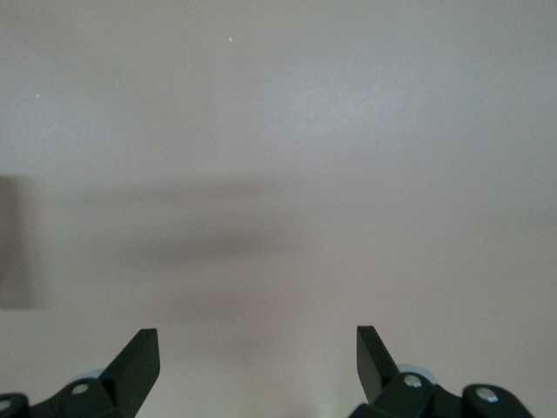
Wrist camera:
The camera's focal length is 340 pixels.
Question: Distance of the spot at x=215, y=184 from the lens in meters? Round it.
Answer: About 0.58 metres

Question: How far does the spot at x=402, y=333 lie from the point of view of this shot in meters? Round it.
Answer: About 0.63 metres

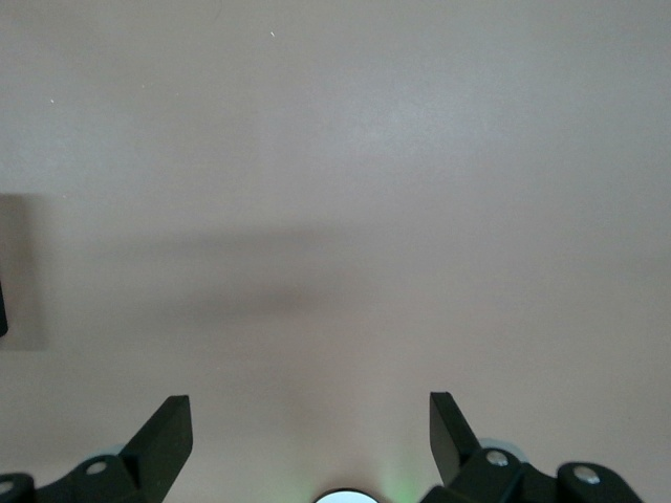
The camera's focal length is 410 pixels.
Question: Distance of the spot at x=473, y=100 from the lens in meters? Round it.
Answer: About 0.57 metres

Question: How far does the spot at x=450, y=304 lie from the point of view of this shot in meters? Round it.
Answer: About 0.63 metres

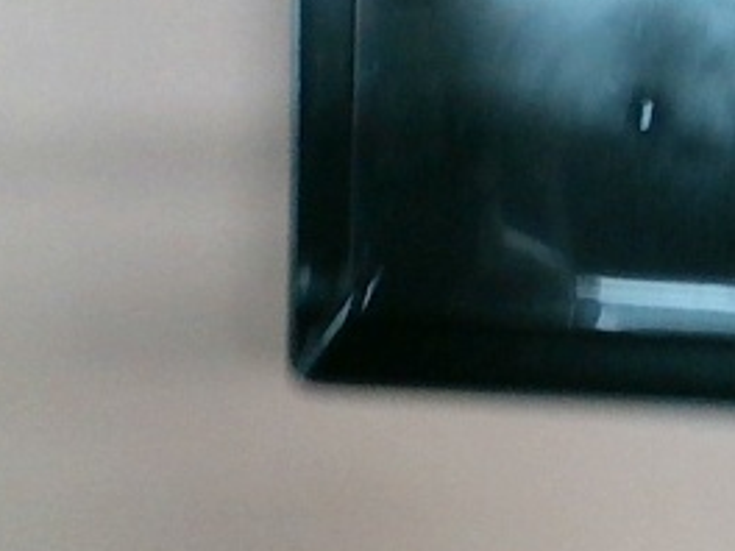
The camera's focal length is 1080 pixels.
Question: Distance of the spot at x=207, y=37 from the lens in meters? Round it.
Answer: About 0.57 metres

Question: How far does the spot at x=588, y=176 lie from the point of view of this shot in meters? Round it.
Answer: About 0.55 metres

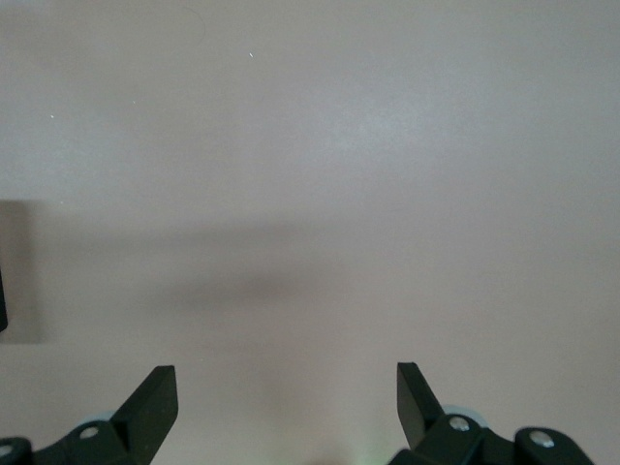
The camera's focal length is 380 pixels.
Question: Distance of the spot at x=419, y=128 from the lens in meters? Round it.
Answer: About 0.58 metres

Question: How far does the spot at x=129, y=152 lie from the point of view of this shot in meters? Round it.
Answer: About 0.60 metres

